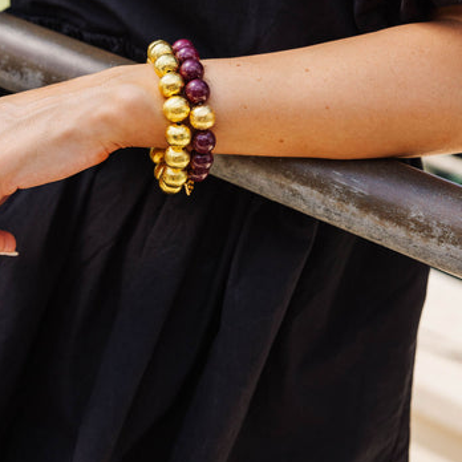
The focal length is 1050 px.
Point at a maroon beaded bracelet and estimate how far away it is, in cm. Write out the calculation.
Position in the image: (197, 112)
Opposite edges: (187, 39), (203, 179)
Span in the image = sqrt((203 - 187)^2 + (179 - 39)^2) = 141 px
Actual span ≈ 8.4 cm
Depth = focal length * actual span / span in the image = 1050 * 8.4 / 141 = 62.6 cm
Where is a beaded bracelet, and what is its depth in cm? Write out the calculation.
Position in the image: (177, 113)
Opposite edges: (178, 41), (187, 194)
Span in the image = sqrt((187 - 178)^2 + (194 - 41)^2) = 153 px
Actual span ≈ 9.1 cm
Depth = focal length * actual span / span in the image = 1050 * 9.1 / 153 = 62.5 cm
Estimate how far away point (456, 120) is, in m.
0.62
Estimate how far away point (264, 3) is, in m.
0.68
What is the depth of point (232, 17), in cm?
69.3
